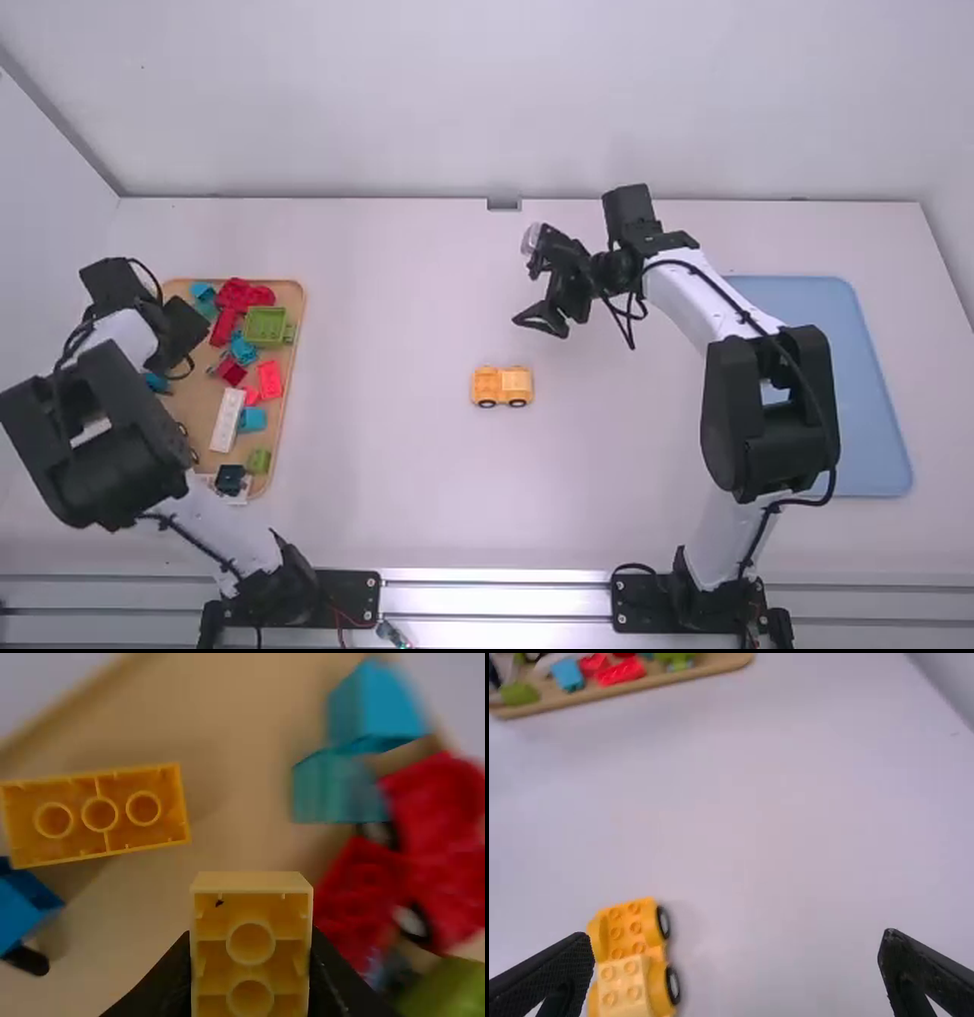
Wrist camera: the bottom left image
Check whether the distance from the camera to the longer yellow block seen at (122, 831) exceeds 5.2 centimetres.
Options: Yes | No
Yes
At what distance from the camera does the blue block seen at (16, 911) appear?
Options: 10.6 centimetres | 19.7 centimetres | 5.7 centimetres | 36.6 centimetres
10.6 centimetres
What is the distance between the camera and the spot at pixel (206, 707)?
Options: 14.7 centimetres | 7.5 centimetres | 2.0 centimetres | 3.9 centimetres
14.7 centimetres
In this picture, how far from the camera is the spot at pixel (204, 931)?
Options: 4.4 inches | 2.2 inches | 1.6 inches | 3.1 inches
3.1 inches
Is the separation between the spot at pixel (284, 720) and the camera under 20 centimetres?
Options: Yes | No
Yes
